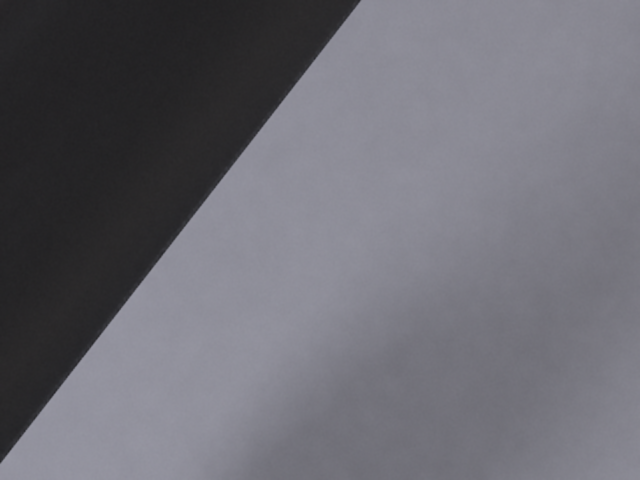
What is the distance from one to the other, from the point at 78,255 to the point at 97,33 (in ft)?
0.160

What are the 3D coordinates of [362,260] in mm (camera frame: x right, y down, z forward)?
(20, 10, 952)

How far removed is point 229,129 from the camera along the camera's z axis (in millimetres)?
454

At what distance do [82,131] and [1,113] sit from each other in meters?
0.017

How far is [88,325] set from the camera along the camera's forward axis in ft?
1.411

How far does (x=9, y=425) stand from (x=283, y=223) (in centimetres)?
54.6

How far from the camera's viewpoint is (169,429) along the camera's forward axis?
923 mm

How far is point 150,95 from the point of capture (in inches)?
17.09

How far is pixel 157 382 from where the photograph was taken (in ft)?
3.054

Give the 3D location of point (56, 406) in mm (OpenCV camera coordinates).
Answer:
(-119, 75, 927)

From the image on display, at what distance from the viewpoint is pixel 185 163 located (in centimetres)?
44.1

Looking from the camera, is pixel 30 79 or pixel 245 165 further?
pixel 245 165

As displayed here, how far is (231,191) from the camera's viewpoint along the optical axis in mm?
965

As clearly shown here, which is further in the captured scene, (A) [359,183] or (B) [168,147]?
(A) [359,183]

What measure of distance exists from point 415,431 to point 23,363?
0.525 metres

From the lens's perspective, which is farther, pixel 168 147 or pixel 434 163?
pixel 434 163

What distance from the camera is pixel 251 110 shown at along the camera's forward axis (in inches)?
18.10

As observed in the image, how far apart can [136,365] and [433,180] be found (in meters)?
0.165

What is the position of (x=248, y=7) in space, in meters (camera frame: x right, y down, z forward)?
(-0.016, -0.051, 0.452)

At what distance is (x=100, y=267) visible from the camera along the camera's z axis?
42.6 cm
